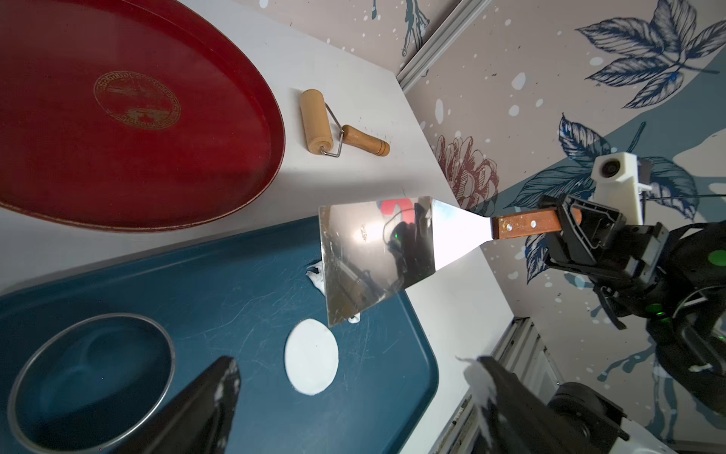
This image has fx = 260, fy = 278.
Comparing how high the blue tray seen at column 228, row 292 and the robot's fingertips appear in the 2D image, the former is higher.
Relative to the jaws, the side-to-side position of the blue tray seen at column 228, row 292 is 12.6 centimetres to the left.
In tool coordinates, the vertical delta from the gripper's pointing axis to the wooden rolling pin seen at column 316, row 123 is 3.7 centimetres up.
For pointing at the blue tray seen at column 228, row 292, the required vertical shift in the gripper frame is down.
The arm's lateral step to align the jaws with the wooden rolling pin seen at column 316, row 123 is 6.4 centimetres to the left.
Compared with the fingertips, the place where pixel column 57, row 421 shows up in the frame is lower.
